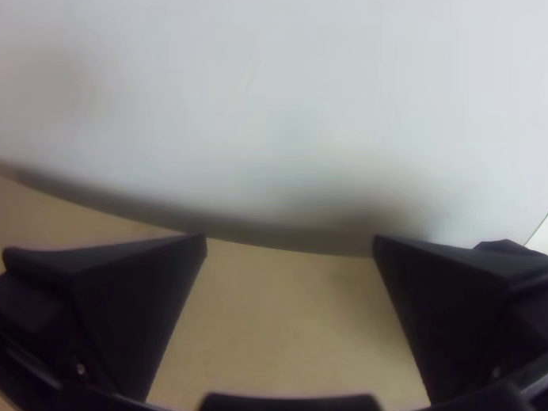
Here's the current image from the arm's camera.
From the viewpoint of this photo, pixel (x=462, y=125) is 35.5 centimetres away.
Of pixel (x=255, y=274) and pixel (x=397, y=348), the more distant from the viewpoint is pixel (x=255, y=274).
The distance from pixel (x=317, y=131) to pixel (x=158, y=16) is 30.6 centimetres.
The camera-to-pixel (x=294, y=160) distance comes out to 44.4 centimetres.
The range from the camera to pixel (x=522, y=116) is 31.4 centimetres.
